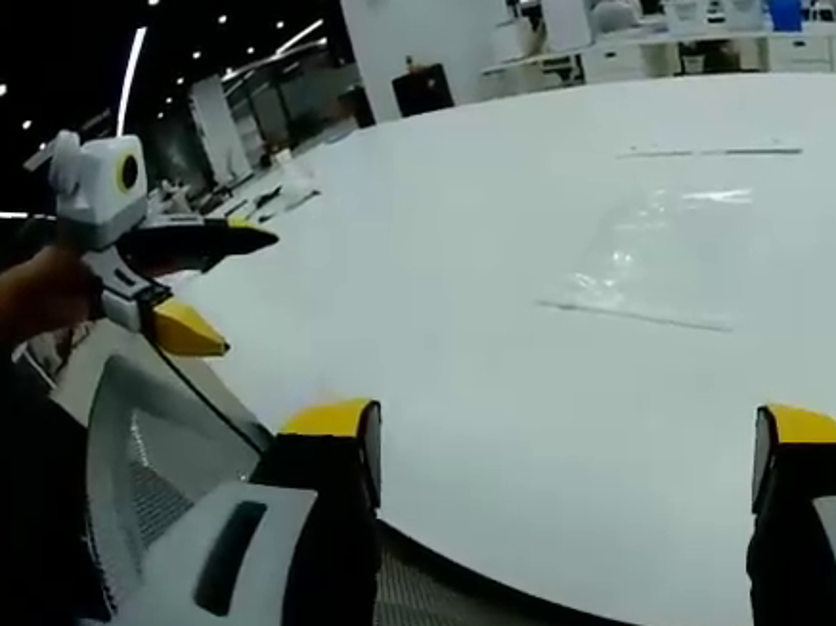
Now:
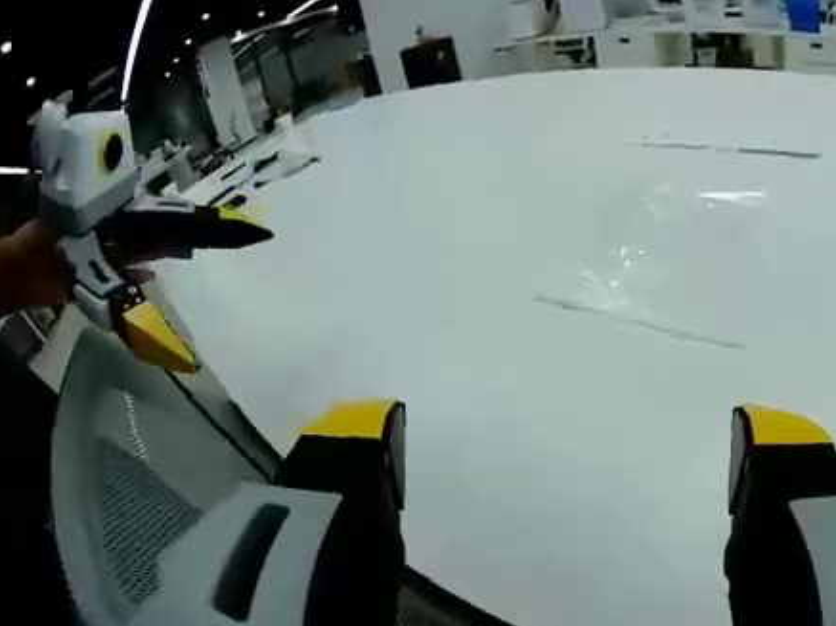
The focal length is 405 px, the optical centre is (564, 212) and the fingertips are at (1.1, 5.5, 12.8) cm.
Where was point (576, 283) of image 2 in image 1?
[572, 285]
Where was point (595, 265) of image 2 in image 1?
[590, 268]
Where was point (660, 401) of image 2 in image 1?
[661, 387]
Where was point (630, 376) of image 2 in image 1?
[629, 366]
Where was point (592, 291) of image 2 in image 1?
[587, 292]
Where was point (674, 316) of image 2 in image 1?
[668, 309]
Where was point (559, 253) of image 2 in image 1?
[553, 260]
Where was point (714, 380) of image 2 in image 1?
[713, 368]
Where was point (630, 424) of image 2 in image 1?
[633, 410]
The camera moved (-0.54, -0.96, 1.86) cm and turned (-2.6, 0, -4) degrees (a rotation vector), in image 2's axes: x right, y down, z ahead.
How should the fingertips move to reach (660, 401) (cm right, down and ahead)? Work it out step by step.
Same point in image 1: (661, 387)
Lens distortion: too large to triangulate
Depth by eye ≈ 23.3 cm
Right of the camera ≈ 6.2 cm
Down from the camera ≈ 12.0 cm
Offset = (right, down, depth) - fingertips = (6.2, 12.0, 23.3) - (1.1, 5.5, 12.8) = (5.1, 6.5, 10.5) cm
Is that point where the fingertips would close? no
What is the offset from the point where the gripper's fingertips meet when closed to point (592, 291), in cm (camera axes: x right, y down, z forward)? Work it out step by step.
Same point in image 1: (587, 292)
Lens distortion: too large to triangulate
Depth by eye ≈ 33.5 cm
Right of the camera ≈ 2.3 cm
Down from the camera ≈ 6.7 cm
Offset = (right, down, depth) - fingertips = (2.3, 6.7, 33.5) - (1.1, 5.5, 12.8) = (1.2, 1.2, 20.7) cm
Is that point where the fingertips would close? no
